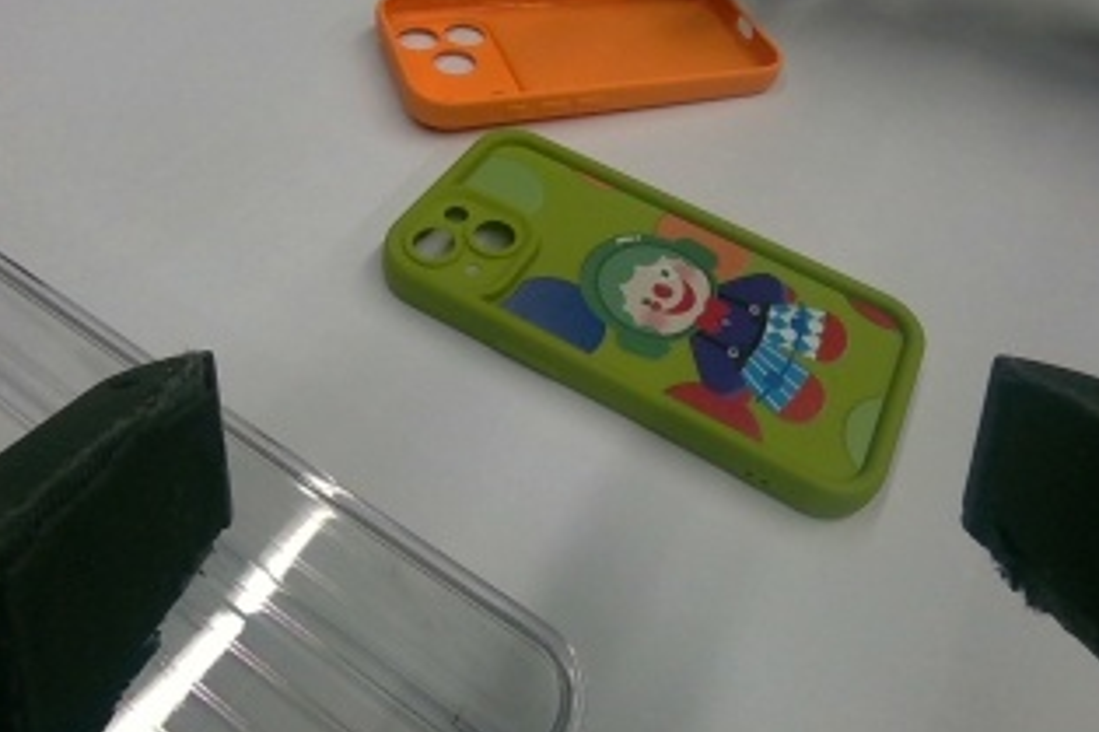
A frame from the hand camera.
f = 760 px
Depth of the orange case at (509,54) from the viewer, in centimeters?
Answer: 29.9
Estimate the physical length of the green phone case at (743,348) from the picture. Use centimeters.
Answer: 14.9
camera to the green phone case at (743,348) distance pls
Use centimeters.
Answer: 21.0
